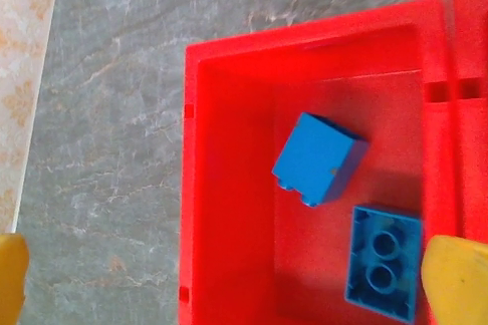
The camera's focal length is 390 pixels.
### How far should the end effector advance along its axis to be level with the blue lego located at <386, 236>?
3.0 inches

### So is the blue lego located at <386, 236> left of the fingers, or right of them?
Right

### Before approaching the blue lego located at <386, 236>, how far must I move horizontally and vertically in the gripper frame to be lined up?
3.1 inches right; 2.7 inches down

